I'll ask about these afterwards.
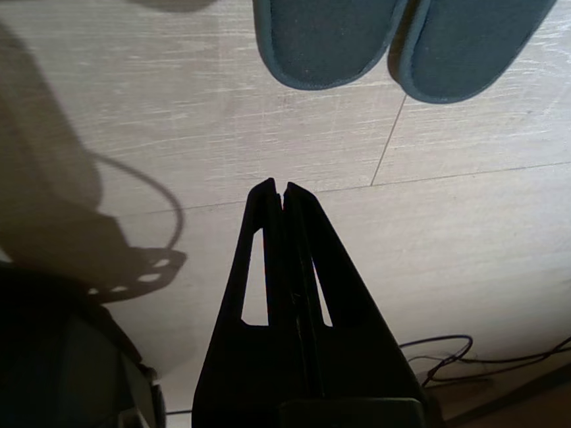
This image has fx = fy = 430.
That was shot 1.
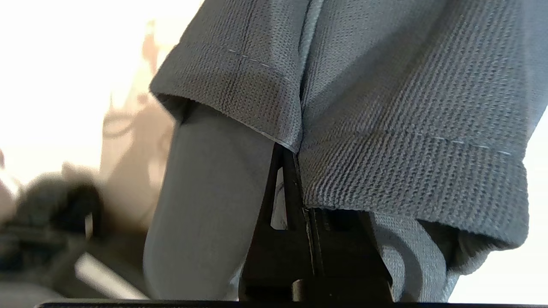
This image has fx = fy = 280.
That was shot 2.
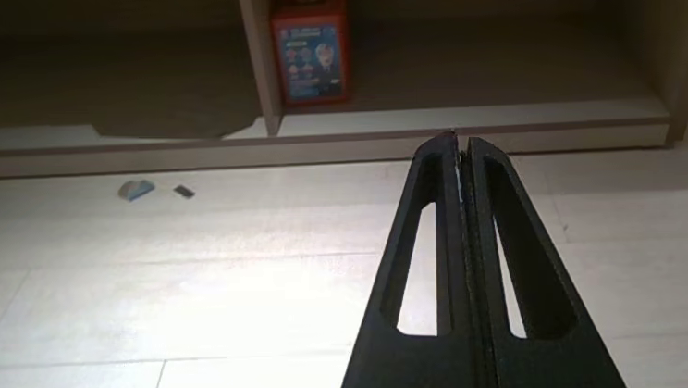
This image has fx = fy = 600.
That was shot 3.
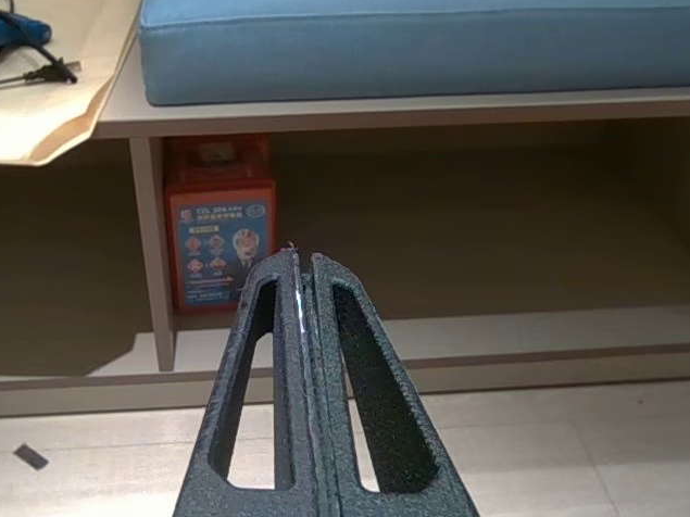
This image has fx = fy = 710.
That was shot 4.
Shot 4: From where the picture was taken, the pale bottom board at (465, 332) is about 968 millimeters away.
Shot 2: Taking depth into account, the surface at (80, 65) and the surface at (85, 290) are 323 millimeters apart.
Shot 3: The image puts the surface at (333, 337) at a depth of 908 millimeters.
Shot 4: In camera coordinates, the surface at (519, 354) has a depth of 951 millimeters.
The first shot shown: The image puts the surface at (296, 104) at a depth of 282 millimeters.
